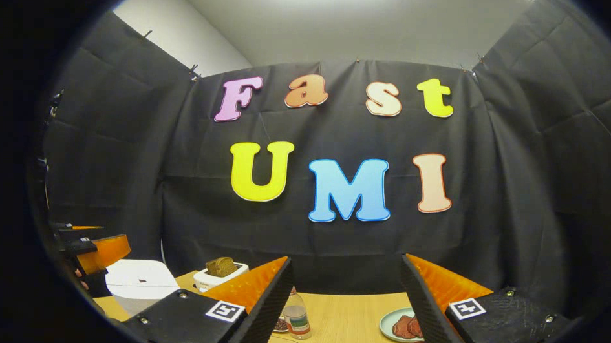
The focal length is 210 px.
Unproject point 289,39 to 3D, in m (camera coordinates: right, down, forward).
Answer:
(-0.305, -1.911, 2.183)

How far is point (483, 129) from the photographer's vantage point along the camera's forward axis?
0.71 metres

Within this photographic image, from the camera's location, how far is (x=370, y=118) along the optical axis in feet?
3.08

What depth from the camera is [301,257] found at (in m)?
0.83

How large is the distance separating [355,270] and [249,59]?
3.19m

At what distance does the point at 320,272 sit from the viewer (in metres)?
0.80

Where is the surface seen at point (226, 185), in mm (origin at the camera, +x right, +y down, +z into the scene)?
(-389, 74, 968)

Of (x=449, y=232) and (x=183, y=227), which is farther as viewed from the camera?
(x=183, y=227)

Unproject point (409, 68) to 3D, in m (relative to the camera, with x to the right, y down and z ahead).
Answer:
(0.592, -0.711, 0.993)

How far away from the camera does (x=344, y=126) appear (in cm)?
95.5

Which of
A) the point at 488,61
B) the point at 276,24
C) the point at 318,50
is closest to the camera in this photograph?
the point at 488,61

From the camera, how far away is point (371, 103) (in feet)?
3.16

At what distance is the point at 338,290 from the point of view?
0.76 meters

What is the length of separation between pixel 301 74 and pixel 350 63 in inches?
11.90

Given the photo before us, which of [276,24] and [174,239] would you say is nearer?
[174,239]

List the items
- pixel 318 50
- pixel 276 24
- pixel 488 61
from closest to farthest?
pixel 488 61, pixel 276 24, pixel 318 50

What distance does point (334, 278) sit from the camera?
2.548ft

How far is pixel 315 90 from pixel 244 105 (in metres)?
0.40

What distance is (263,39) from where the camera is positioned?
7.181ft

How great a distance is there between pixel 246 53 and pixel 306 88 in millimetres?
2218

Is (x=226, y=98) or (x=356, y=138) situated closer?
(x=356, y=138)

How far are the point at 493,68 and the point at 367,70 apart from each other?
2.508ft

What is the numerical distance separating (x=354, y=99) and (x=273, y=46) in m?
2.14
